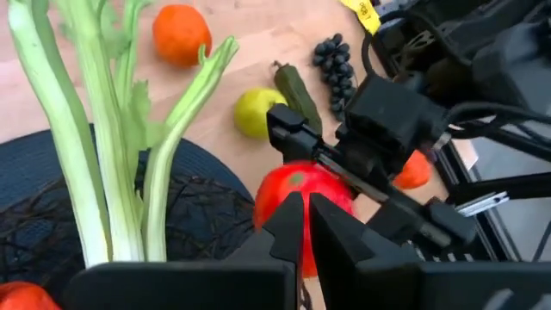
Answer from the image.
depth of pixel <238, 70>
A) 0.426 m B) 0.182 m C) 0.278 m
A)
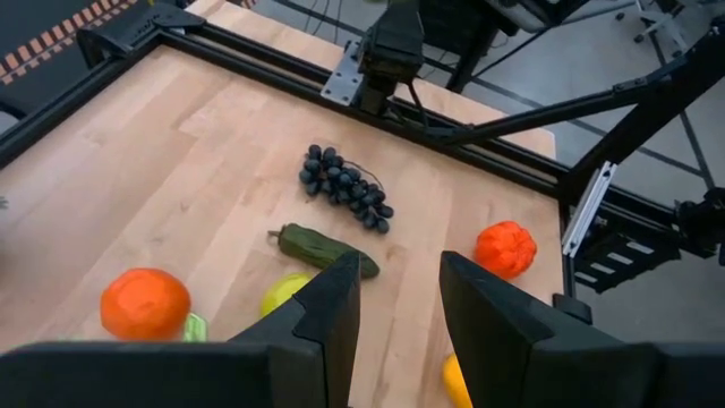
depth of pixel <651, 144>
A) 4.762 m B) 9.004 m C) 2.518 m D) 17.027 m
C)
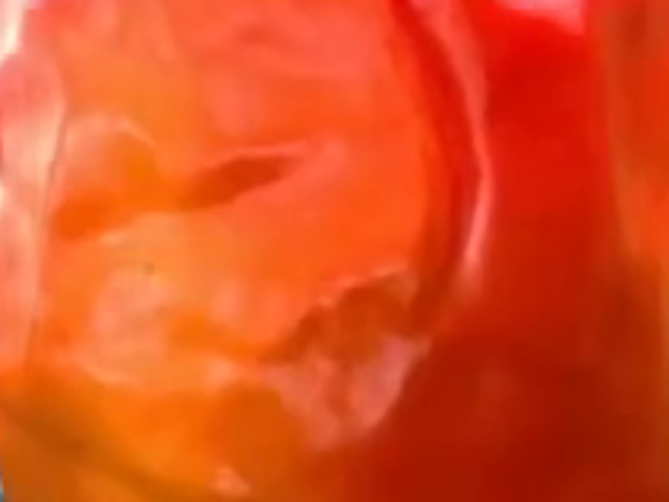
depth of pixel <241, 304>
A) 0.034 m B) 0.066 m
B)
